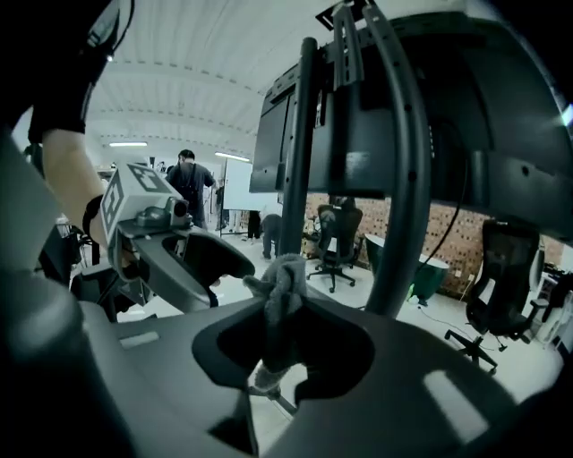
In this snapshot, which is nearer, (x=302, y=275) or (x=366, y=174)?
(x=302, y=275)

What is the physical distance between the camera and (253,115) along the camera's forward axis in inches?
96.25

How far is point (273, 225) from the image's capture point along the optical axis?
2.493 m

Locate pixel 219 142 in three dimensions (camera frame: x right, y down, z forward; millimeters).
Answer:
(-2203, -2804, 3734)

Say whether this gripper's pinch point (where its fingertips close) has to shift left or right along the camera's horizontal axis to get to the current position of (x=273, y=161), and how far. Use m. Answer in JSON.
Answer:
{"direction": "left", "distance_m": 0.052}

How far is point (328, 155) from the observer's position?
1.007ft

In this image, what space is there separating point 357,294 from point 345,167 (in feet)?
5.885

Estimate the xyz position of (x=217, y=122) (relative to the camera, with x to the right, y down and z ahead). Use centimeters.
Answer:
(-173.2, -263.0, 262.1)

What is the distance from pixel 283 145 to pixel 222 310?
573 millimetres

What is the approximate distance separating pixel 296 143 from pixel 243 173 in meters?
2.383

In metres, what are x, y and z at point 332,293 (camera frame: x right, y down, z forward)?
(0.581, 0.842, 1.587)

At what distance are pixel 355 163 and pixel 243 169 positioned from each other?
8.023 feet

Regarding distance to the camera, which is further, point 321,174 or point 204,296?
point 321,174

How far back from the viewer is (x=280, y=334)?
3.47 inches

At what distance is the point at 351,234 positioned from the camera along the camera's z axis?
1455 mm

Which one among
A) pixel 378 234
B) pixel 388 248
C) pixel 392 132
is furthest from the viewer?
pixel 378 234

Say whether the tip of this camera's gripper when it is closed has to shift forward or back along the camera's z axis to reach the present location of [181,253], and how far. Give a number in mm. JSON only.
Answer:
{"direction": "forward", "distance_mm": 43}

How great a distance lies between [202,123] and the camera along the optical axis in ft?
8.238

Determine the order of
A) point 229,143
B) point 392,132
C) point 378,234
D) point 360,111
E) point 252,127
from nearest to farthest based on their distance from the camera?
point 392,132 < point 360,111 < point 378,234 < point 252,127 < point 229,143

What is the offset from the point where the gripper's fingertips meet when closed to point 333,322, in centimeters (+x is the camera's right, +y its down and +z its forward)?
(3.3, 0.0, -4.2)

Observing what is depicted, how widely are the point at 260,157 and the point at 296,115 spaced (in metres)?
0.439

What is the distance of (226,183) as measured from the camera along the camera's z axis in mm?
2168

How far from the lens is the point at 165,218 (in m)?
0.130

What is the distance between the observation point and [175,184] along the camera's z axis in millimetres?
1182

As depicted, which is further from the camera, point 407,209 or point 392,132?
point 392,132

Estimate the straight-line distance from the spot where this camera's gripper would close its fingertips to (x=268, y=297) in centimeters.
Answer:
1.4

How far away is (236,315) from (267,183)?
0.528 meters
